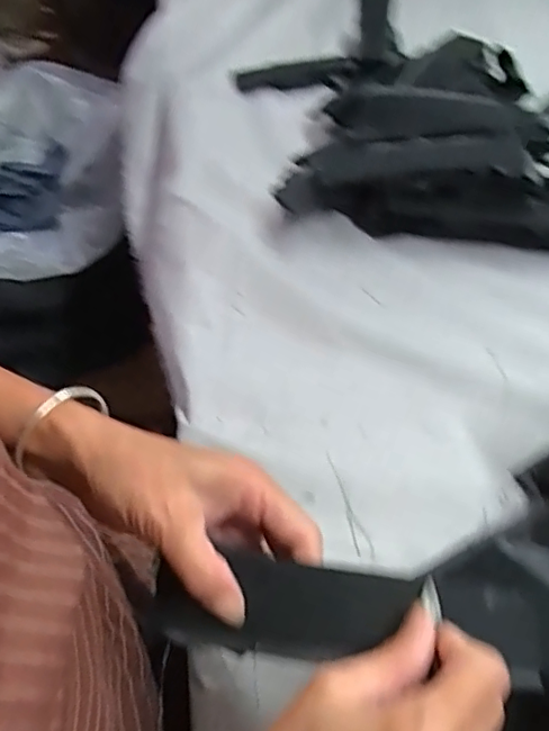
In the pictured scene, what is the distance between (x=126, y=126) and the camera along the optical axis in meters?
0.819

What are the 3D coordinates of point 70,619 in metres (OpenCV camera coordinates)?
(-0.080, 0.100, 0.250)

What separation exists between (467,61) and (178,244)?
0.393 m

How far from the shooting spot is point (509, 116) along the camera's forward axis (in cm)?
64.1

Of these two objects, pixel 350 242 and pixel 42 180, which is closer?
pixel 350 242

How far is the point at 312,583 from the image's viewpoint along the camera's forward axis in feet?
0.953

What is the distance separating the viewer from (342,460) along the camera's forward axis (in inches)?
18.27

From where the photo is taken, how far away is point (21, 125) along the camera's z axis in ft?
3.664

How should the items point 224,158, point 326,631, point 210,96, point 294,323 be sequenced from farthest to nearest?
point 210,96, point 224,158, point 294,323, point 326,631

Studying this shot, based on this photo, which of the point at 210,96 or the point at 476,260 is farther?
the point at 210,96

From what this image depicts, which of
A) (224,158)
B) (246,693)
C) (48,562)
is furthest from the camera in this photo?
(224,158)

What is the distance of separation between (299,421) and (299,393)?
2.5 centimetres

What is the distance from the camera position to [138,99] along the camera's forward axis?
82.4 centimetres

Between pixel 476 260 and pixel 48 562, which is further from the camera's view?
pixel 476 260

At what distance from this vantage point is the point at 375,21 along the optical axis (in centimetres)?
82.9

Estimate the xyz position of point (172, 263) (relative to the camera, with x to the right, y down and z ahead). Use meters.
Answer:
(-0.092, -0.093, 0.613)

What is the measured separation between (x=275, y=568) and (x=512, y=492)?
214 millimetres

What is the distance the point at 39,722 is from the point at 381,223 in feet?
1.652

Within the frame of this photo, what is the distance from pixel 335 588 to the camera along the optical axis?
0.943ft

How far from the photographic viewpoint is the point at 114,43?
1.569 meters

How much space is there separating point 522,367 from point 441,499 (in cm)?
13.9

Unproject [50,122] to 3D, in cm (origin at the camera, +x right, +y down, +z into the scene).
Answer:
(-36.3, -39.4, 112.8)

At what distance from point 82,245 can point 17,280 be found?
0.113m
